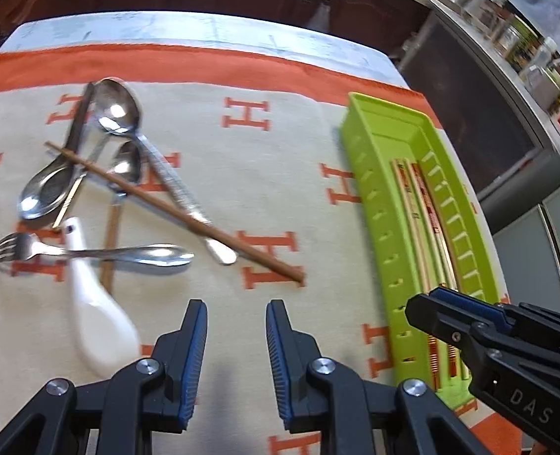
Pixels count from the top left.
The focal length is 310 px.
- Which is farther out, pixel x=433, y=41 or pixel x=228, y=207?
- Pixel x=433, y=41.
- Pixel x=313, y=422: less than 90 millimetres from camera? Yes or no?
- Yes.
- which of pixel x=234, y=3 and pixel x=339, y=95 does the camera see from farther away
- Pixel x=234, y=3.
- distance from camera to pixel x=21, y=59 (millimetres)? No need to be exact. Spell it out.
- Two hundred twenty-six millimetres.
- How far into the scene is pixel x=356, y=167, counting from the camera (millimetres)? No need to be exact. Spell it out.
- Two hundred seventy-nine millimetres.
